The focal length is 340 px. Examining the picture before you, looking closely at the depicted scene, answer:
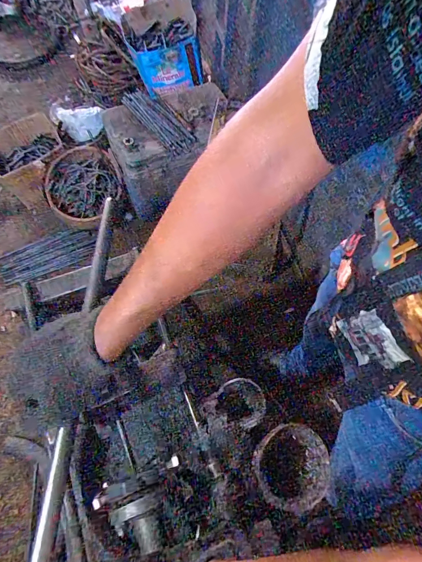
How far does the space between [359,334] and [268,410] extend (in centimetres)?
22.1

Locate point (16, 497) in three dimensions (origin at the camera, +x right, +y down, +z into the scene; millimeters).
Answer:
(-609, 676, 1065)

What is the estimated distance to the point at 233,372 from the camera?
0.602 m

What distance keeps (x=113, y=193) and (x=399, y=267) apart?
1.298 meters

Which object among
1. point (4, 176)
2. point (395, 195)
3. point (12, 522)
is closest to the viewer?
point (395, 195)

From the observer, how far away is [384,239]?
1.027ft

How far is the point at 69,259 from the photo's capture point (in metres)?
1.471

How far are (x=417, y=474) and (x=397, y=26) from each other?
0.522 metres

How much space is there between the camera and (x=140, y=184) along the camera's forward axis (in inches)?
47.40

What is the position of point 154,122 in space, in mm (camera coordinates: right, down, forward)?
(-213, -593, 1277)

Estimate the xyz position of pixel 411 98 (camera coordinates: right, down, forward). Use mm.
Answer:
(118, -107, 200)

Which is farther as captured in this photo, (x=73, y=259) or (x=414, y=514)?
(x=73, y=259)

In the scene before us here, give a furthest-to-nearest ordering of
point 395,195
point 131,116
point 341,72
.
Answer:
point 131,116 → point 395,195 → point 341,72

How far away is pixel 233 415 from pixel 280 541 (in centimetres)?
18.0

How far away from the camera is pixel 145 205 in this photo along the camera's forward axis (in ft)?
3.960

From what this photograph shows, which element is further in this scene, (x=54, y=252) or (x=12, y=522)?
(x=54, y=252)

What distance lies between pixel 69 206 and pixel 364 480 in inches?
53.29

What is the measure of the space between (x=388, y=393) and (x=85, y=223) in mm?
1306

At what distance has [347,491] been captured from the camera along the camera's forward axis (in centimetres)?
50.5

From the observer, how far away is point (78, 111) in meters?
1.586

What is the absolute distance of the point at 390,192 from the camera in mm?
277

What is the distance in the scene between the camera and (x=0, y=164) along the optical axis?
4.702 feet

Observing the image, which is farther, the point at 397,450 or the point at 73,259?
the point at 73,259
